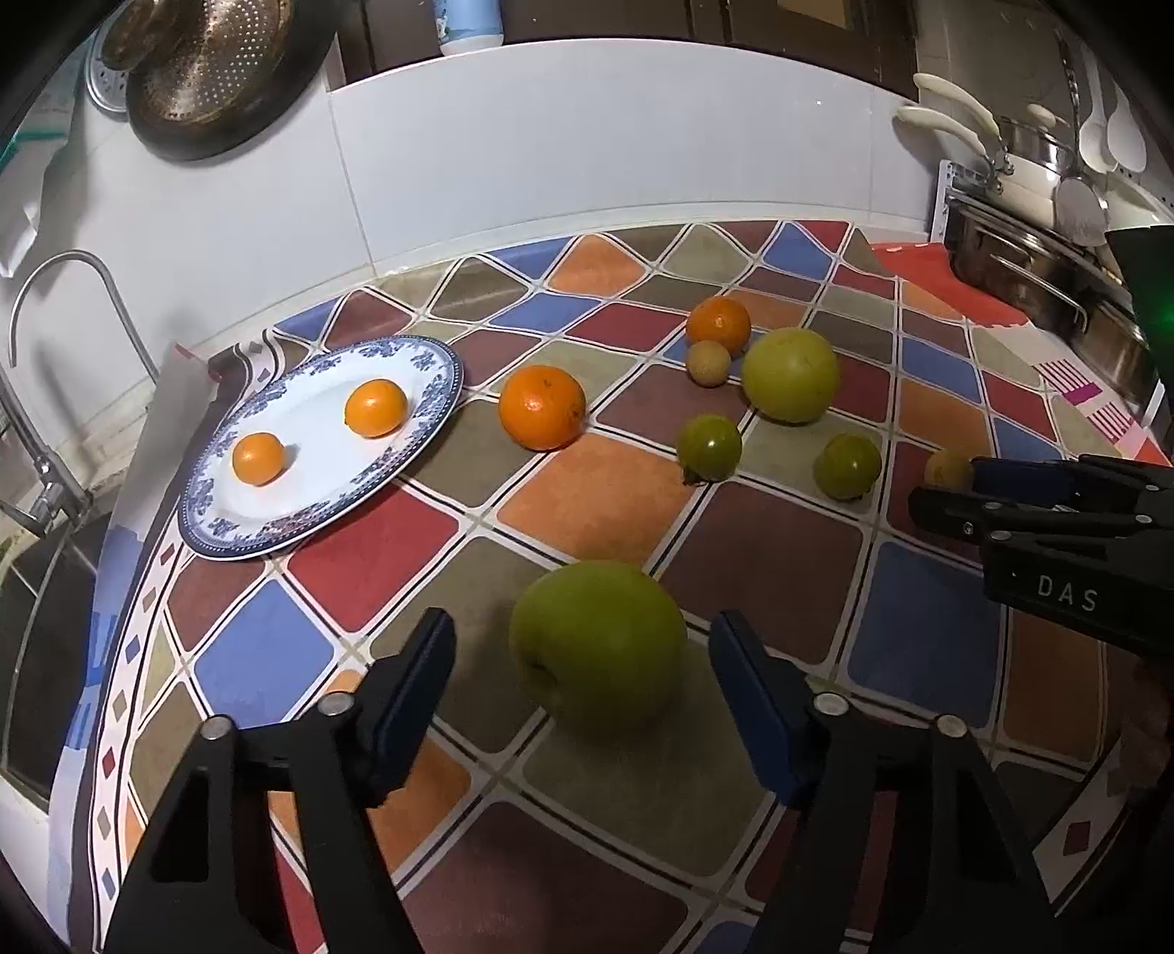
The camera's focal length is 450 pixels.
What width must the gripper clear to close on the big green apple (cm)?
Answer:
4.6 centimetres
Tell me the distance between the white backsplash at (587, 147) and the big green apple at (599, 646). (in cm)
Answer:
42.0 centimetres
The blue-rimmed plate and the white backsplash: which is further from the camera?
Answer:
the white backsplash
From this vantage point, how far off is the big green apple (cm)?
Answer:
10.2 centimetres
